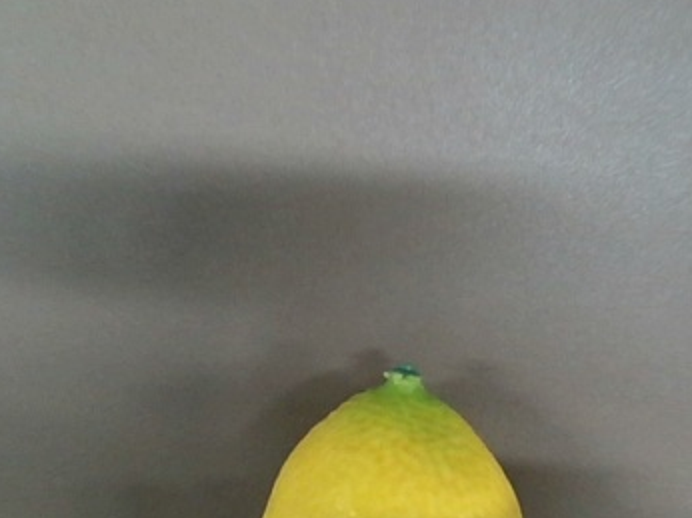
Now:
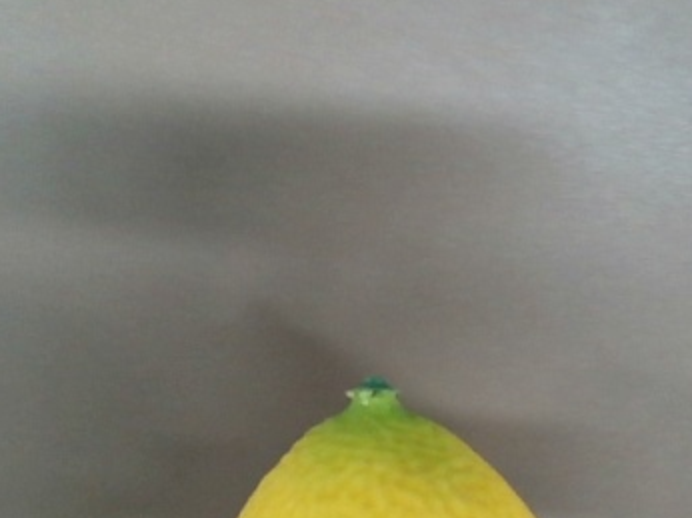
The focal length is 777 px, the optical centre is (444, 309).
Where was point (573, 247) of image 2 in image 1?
[497, 165]
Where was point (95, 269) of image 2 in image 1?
[10, 196]
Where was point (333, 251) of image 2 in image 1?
[253, 173]
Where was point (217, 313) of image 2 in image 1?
[135, 239]
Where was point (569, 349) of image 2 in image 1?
[496, 271]
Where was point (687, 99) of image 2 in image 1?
[606, 11]
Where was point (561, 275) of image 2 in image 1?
[485, 194]
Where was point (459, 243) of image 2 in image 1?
[381, 162]
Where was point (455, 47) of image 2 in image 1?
out of view
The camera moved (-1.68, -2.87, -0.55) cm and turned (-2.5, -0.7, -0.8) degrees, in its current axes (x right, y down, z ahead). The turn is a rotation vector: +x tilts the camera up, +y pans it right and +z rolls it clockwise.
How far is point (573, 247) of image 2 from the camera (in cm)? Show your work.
Same point in image 1: (497, 165)
Lens distortion: small
Without the rotation = (497, 165) rotated by (2.5, 0.7, 0.8) degrees = (509, 130)
Disparity in y = 130 - 247 = -117 px
Pixels from centre = 130 - 309 = -179 px
Depth = (focal length * move down - pixels from centre * move ahead) / disparity = (777 * (-2.87) - (-179) * (-0.55)) / (-117) = (-2229.99 - 98.45) / (-117) = -2328.44 / (-117) = 19.9 cm
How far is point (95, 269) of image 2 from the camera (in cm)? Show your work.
Same point in image 1: (10, 196)
Lens distortion: small
Without the rotation = (10, 196) rotated by (2.5, 0.7, 0.8) degrees = (21, 156)
Disparity in y = 156 - 269 = -113 px
Pixels from centre = 156 - 309 = -153 px
Depth = (focal length * move down - pixels from centre * move ahead) / disparity = (777 * (-2.87) - (-153) * (-0.55)) / (-113) = (-2229.99 - 84.15) / (-113) = -2314.14 / (-113) = 20.5 cm
